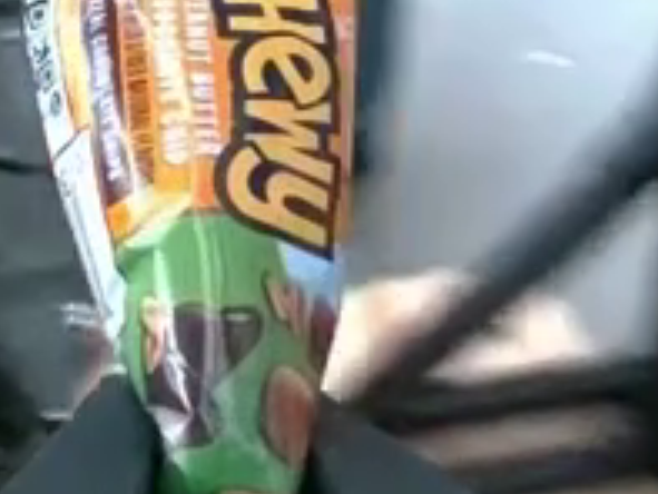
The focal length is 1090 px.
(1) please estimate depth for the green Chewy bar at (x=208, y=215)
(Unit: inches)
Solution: 4.2 inches.
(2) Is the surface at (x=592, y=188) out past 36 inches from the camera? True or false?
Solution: False.
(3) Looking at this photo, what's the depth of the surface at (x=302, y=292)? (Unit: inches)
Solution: 4.1 inches.
